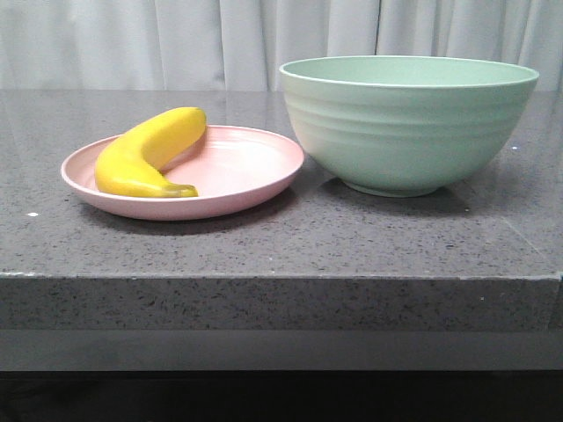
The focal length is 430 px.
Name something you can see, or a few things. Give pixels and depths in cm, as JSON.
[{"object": "white curtain", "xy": [45, 44], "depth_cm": 80.5}]
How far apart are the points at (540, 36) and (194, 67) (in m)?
0.64
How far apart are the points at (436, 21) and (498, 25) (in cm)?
11.3
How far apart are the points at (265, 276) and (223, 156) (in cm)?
22.0
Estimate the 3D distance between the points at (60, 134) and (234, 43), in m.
0.40
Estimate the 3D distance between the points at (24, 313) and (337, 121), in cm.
23.3
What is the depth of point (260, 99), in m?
0.84
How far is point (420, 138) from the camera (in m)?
0.28
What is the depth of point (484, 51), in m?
0.80
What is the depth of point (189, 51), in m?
0.81
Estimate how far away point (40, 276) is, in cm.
25.2
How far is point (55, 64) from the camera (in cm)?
81.8
